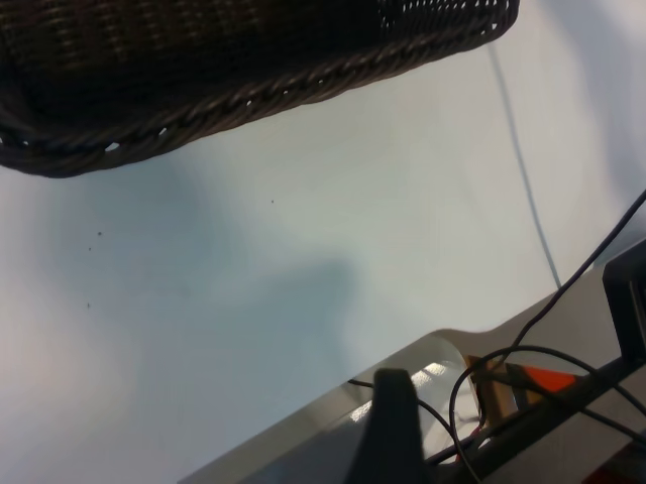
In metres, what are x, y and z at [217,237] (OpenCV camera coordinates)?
(-0.059, 0.005, 0.277)

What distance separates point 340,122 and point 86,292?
0.540ft

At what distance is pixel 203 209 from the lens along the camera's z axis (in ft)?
0.90

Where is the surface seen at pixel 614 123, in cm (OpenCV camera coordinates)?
(23.0, -8.4, 42.7)

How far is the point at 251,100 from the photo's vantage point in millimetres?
211

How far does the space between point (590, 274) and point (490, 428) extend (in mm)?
141

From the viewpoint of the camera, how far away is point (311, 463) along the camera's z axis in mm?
411

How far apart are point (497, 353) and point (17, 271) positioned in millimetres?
300

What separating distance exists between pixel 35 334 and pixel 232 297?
92mm

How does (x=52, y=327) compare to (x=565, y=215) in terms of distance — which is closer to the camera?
(x=52, y=327)

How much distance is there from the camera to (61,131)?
0.591ft

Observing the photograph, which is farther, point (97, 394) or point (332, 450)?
point (332, 450)

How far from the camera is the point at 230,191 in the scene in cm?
28.0

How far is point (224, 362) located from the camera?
0.28m

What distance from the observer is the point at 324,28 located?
0.990ft

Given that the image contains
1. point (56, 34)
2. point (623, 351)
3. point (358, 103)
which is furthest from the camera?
point (623, 351)

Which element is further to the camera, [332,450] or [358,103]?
[332,450]

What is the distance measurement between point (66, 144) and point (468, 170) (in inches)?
10.06

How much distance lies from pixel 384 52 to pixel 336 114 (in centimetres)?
7.9

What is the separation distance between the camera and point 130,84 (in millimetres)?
253

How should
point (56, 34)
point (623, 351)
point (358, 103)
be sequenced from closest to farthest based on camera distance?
point (56, 34)
point (358, 103)
point (623, 351)

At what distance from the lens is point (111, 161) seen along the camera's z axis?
0.623 ft

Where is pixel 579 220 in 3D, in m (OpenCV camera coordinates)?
(0.194, -0.006, 0.409)
